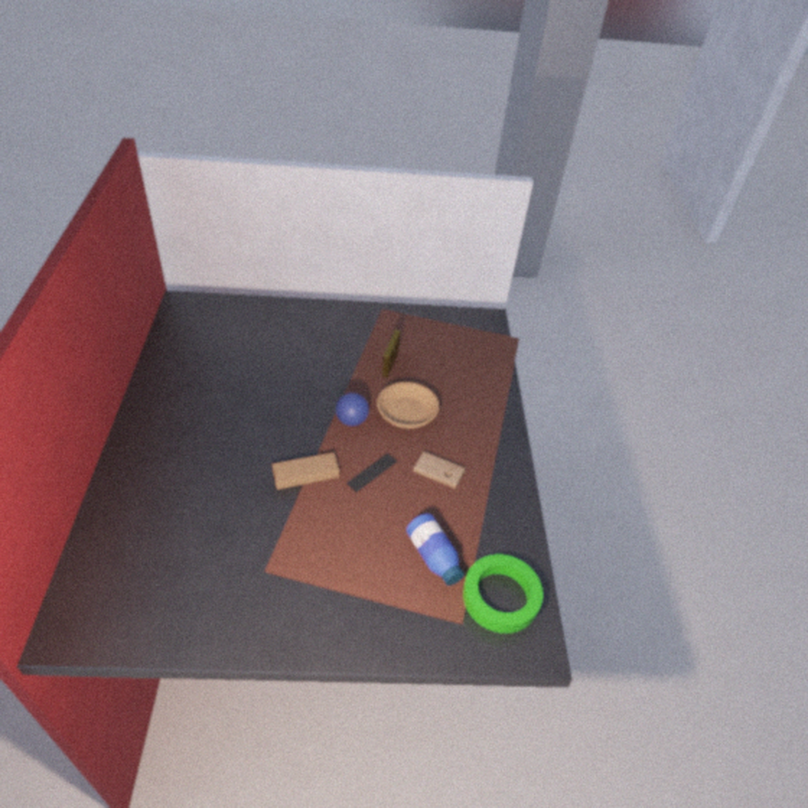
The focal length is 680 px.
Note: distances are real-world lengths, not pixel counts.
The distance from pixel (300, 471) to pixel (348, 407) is 13.8 centimetres.
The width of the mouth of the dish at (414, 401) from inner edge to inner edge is 10.2 centimetres.
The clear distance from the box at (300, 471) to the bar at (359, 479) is 1.8 centimetres.
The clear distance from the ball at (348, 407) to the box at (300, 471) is 6.5 centimetres.
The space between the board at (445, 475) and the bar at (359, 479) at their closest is 3.2 centimetres.
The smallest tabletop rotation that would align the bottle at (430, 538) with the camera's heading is 33°.
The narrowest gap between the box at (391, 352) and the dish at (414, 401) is 3.6 centimetres.
